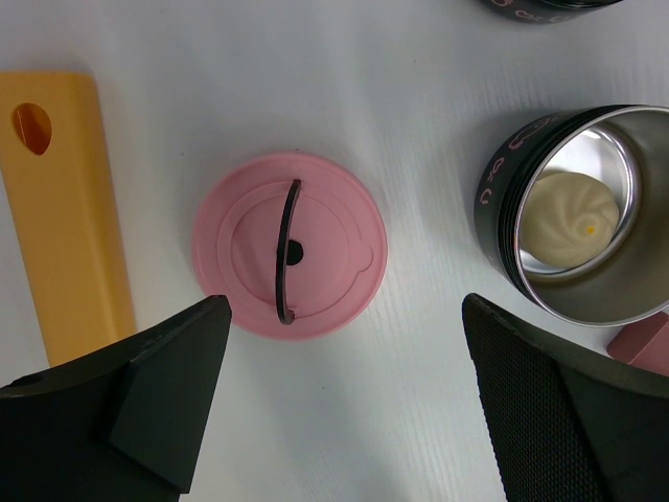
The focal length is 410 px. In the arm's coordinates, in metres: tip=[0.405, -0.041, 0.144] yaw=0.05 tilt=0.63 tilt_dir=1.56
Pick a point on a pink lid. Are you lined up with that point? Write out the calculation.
Pink lid: at (332, 258)
Where the gripper would land, going straight down: (336, 240)
Gap right in the image ≈ -0.003 m
Gap up in the image ≈ -0.012 m
Image right, in the arm's axes = (cos(yaw), sin(yaw)) = (cos(0.05), sin(0.05)) = (0.999, 0.050)
Image up, in the arm's axes = (-sin(yaw), cos(yaw)) = (-0.050, 0.999)
Move = gap right × image right + gap up × image up = -0.003 × (0.999, 0.050) + (-0.012) × (-0.050, 0.999) = (-0.002, -0.012) m
Goal = tip + move = (0.405, -0.041) + (-0.002, -0.012) = (0.403, -0.053) m
Distance to move = √((-0.002)² + (-0.012)²) = 0.012 m
Lined up (within 0.02 m)? 0.012 < 0.02, so yes
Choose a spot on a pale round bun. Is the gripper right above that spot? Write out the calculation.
Pale round bun: at (572, 213)
Where the gripper would land, going straight down: (336, 240)
Gap right in the image ≈ 0.137 m
Gap up in the image ≈ 0.018 m
Image right, in the arm's axes = (cos(yaw), sin(yaw)) = (cos(0.05), sin(0.05)) = (0.999, 0.050)
Image up, in the arm's axes = (-sin(yaw), cos(yaw)) = (-0.050, 0.999)
Move = gap right × image right + gap up × image up = 0.137 × (0.999, 0.050) + 0.018 × (-0.050, 0.999) = (0.136, 0.025) m
Goal = tip + move = (0.405, -0.041) + (0.136, 0.025) = (0.541, -0.016) m
Distance to move = √(0.136² + 0.025²) = 0.138 m
Lined up (within 0.02 m)? 0.138 ≥ 0.02, so no
